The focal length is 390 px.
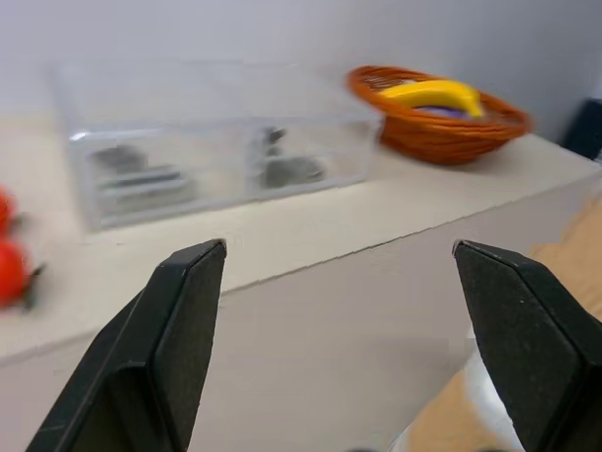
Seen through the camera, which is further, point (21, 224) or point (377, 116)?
point (377, 116)

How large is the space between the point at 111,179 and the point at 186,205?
0.070m

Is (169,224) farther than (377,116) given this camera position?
No

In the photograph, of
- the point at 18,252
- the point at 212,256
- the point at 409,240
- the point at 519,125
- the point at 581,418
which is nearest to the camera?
the point at 581,418

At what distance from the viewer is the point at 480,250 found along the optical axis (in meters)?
0.091

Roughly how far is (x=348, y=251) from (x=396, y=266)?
46 millimetres

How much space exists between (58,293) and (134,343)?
0.257 metres

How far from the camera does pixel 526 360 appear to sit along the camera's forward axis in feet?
0.236

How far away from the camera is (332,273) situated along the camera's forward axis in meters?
0.335

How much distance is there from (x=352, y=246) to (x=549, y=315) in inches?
11.88

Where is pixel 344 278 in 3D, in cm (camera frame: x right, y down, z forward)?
(3.7, 4.5, 33.1)

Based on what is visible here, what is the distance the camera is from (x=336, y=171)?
447mm

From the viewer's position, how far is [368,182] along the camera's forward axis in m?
0.480

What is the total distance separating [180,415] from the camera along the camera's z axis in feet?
0.224

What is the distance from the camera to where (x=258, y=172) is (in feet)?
1.284

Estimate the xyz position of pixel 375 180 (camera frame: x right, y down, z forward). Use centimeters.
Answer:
(9.2, -5.7, 48.7)

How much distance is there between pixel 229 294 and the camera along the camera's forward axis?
29.9 cm

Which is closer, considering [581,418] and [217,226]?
[581,418]

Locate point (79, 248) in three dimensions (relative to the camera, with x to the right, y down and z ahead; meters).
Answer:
(-0.179, 0.018, 0.314)

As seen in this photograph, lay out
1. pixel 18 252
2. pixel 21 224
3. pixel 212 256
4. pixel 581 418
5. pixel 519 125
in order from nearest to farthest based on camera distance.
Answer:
pixel 581 418 → pixel 212 256 → pixel 18 252 → pixel 21 224 → pixel 519 125

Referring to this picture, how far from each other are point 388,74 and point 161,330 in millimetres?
708

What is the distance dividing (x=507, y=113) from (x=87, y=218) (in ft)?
2.087

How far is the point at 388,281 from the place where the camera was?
13.22 inches
